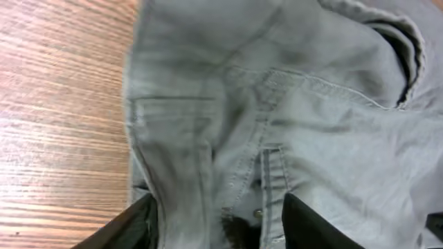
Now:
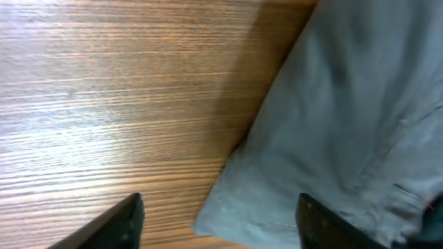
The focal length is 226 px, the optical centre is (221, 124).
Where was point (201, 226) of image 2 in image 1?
out of view
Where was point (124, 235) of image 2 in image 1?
on the gripper
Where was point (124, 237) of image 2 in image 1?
on the gripper
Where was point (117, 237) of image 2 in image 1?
on the gripper
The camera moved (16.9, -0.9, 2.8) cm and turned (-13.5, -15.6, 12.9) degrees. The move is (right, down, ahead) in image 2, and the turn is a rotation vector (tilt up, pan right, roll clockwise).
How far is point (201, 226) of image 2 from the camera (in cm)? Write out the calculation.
Match in image 1: out of view, so can't triangulate
Estimated depth ≈ 24.1 cm
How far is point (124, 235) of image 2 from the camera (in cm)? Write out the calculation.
Match in image 1: it moves with the camera, so can't triangulate
Estimated depth ≈ 7.9 cm
